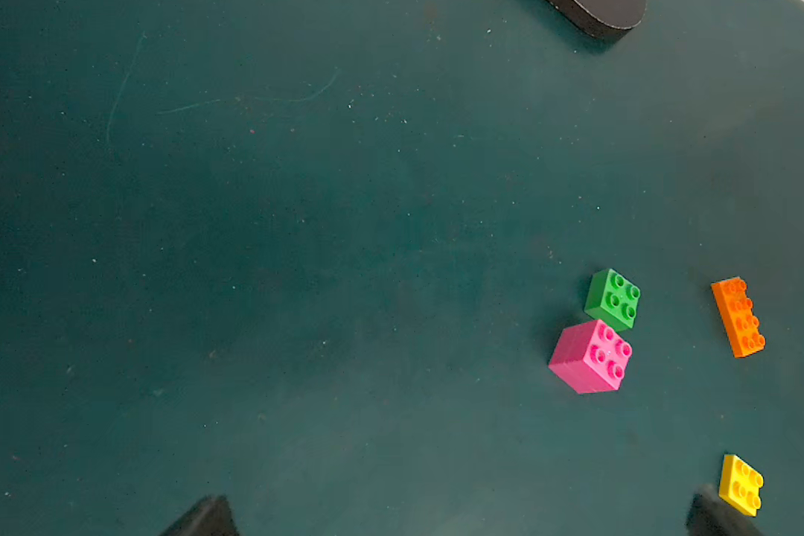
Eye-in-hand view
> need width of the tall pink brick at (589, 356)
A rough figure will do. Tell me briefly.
Width-wise, the tall pink brick at (589, 356) comes in at 45mm.
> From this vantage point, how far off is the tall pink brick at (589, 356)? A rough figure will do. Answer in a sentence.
The image puts the tall pink brick at (589, 356) at a depth of 314mm.
